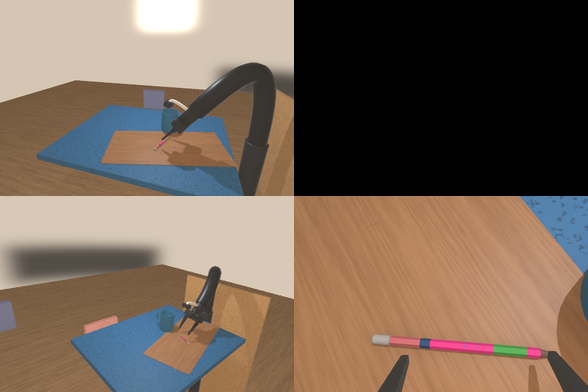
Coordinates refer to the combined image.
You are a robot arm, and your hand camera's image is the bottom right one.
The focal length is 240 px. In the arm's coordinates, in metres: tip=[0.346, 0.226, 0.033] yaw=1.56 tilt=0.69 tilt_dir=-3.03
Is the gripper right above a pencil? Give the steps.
Pencil: pixel (460, 346)
Spot straight below the gripper: (480, 356)
Error right in the picture ~ -0.013 m
Error up in the picture ~ 0.008 m
Picture right, in the arm's axes = (cos(yaw), sin(yaw)) = (cos(1.56), sin(1.56)) = (0.011, 1.000)
Picture up, in the arm's axes = (-sin(yaw), cos(yaw)) = (-1.000, 0.011)
Move = error right * picture right + error up * picture up = -0.013 * (0.011, 1.000) + 0.008 * (-1.000, 0.011) = (-0.008, -0.013) m
New position = tip + move = (0.346, 0.226) + (-0.008, -0.013) = (0.338, 0.213) m
Distance to move = sqrt((-0.008)**2 + (-0.013)**2) = 0.015 m
Lined up (within 0.02 m)? 0.015 < 0.02, so yes
